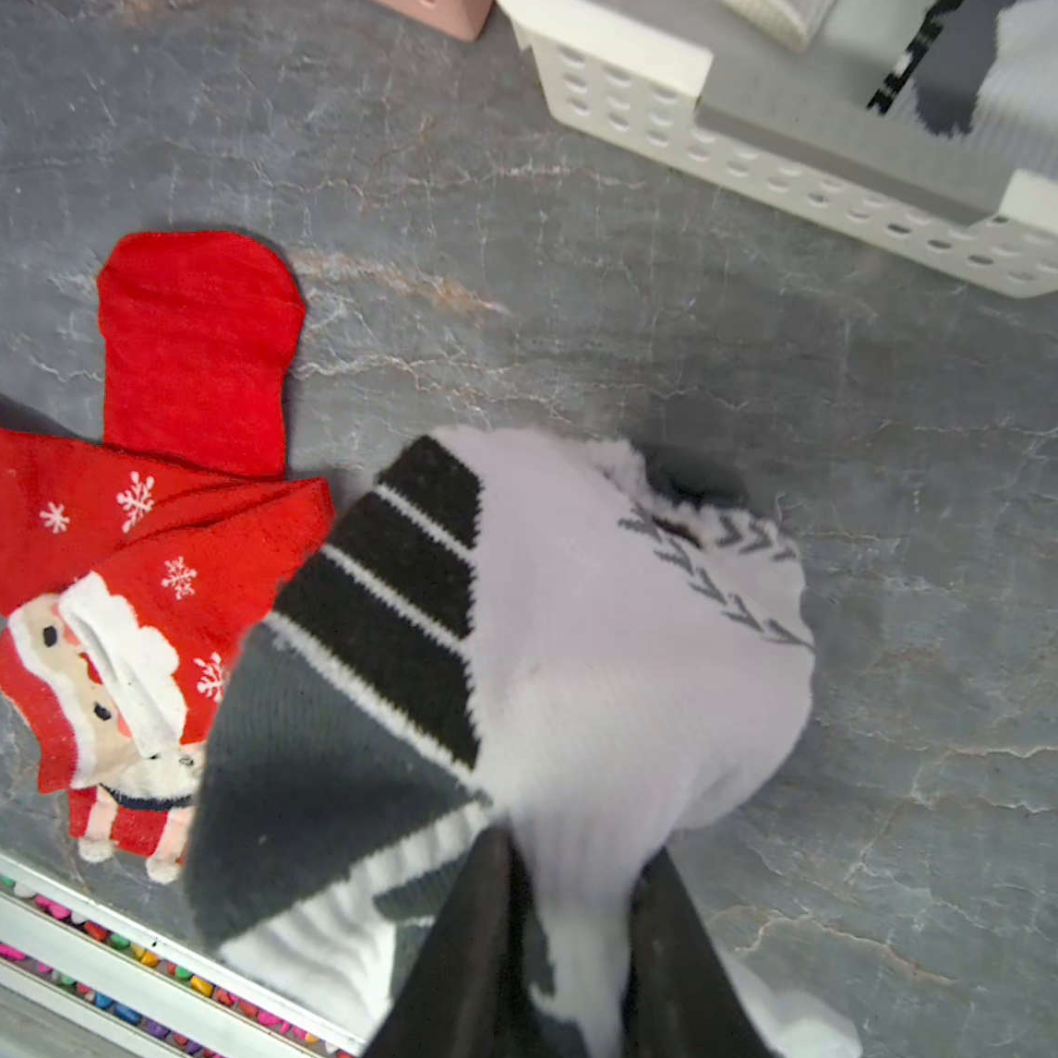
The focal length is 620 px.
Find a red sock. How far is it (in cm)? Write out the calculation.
Location: (201, 305)
Edge pixels: (104, 338), (291, 361)
Apparent span = √((291 − 104)² + (361 − 338)²) = 188 px
True span ≈ 7.8 cm
Distance from the camera = focal length × true span / apparent span = 620 × 7.8 / 188 = 25.7 cm
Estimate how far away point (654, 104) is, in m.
0.194
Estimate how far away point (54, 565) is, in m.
0.265
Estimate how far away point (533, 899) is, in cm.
8.0
